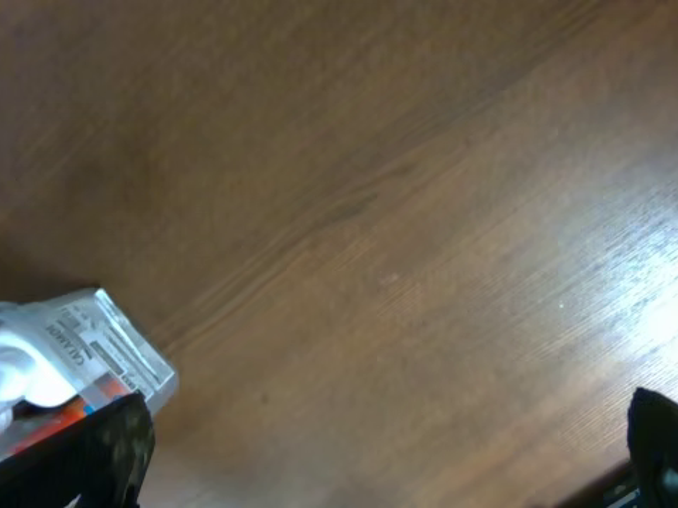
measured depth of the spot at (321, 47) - 34 centimeters.
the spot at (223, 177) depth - 37 centimeters.
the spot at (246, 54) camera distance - 35 centimeters.
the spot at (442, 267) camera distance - 36 centimeters.
